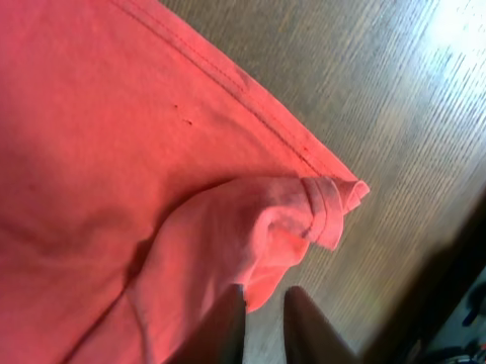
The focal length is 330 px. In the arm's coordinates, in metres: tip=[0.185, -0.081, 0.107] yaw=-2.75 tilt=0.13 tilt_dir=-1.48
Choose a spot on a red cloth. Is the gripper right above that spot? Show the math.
Red cloth: pixel (114, 132)
Spot straight below the gripper: (258, 222)
Offset right in the image ≈ -0.085 m
Offset up in the image ≈ 0.029 m
Image right, in the arm's axes = (cos(yaw), sin(yaw)) = (cos(-2.75), sin(-2.75)) = (-0.924, -0.382)
Image up, in the arm's axes = (-sin(yaw), cos(yaw)) = (0.382, -0.924)
Move = offset right * image right + offset up * image up = -0.085 * (-0.924, -0.382) + 0.029 * (0.382, -0.924) = (0.090, 0.006) m
Target = tip + move = (0.185, -0.081) + (0.090, 0.006) = (0.275, -0.075) m
Length of the move = sqrt(0.090^2 + 0.006^2) = 0.090 m
Lined up (within 0.02 m)? 0.090 >= 0.02, so no
